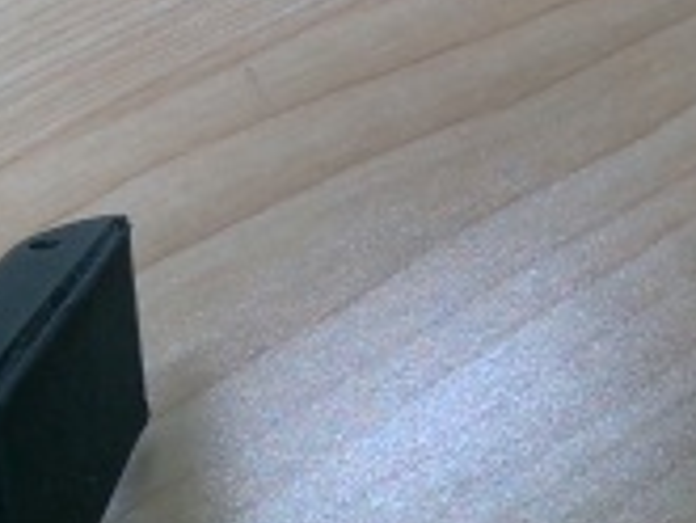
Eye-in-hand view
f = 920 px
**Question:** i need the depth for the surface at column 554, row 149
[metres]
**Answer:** I'd estimate 0.124 metres.

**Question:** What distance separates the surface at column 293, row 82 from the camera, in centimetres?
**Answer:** Approximately 13.4 centimetres.

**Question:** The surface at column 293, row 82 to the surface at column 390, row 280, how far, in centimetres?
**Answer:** The distance is about 3.6 centimetres.

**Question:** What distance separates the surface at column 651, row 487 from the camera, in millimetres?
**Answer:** 100 millimetres or so.

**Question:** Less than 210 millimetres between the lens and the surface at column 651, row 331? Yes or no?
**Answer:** yes

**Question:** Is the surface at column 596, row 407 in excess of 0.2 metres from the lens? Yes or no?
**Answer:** no

